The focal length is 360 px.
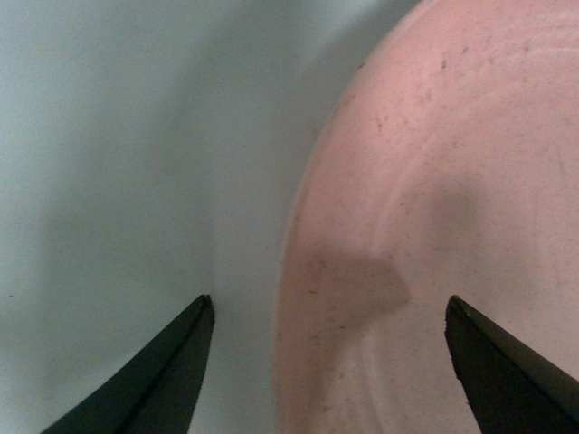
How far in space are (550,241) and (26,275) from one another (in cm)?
15.3

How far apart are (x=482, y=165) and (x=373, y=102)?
0.136 feet

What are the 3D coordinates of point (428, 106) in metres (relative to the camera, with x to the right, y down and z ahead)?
(0.042, -0.035, 0.109)

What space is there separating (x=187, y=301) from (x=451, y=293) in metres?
0.077

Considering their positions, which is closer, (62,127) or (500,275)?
(62,127)

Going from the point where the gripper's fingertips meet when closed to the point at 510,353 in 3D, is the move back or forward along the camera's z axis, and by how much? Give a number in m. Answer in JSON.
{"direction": "back", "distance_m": 0.025}

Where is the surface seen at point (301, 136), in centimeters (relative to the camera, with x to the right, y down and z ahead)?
(0.4, -2.5, 10.4)

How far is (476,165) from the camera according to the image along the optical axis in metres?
0.113

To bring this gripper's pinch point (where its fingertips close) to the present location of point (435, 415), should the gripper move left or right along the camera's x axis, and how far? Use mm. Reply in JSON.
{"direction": "right", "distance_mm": 34}

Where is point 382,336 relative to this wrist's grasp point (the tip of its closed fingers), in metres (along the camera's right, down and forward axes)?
(0.018, 0.011, 0.001)

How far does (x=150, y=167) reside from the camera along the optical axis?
0.096 meters

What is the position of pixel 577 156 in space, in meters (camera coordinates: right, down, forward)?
(0.094, -0.021, 0.117)

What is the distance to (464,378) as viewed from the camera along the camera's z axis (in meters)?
0.091

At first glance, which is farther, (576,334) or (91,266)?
(576,334)

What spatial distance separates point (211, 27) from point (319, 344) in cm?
9.3

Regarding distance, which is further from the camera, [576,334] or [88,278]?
[576,334]

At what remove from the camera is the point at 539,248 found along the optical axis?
0.115 m

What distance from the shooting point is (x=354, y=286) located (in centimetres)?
10.2

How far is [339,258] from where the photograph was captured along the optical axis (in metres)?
0.101

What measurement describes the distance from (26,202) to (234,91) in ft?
0.199

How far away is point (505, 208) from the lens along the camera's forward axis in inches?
4.47

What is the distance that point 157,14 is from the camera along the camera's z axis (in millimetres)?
98

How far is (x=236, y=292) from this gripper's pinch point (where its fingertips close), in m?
0.024

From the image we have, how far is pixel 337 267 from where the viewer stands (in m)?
0.101

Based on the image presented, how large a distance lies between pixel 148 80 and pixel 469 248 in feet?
0.344
